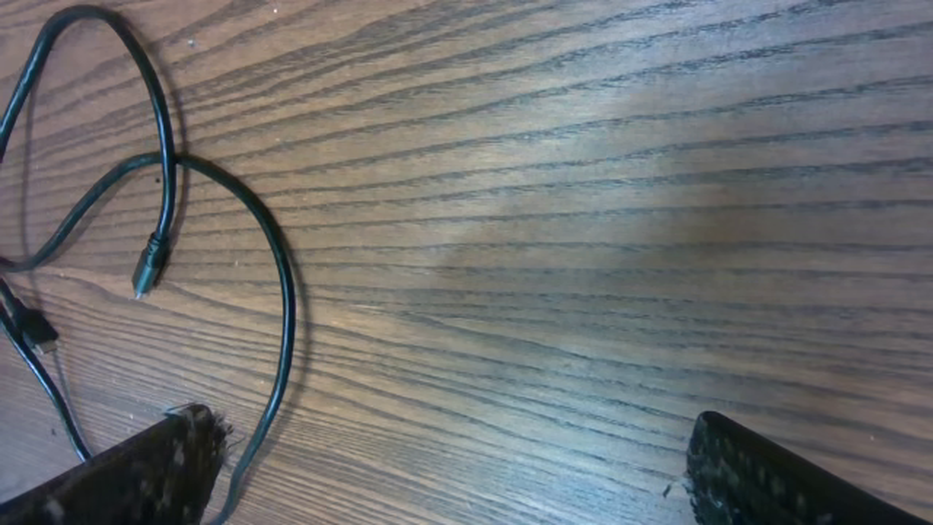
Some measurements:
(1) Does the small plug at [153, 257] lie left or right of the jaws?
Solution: Left.
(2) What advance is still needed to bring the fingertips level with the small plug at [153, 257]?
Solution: 5.0 inches.
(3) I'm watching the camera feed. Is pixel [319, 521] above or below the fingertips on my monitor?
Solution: Below.
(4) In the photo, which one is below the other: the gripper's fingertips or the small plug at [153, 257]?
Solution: The gripper's fingertips.
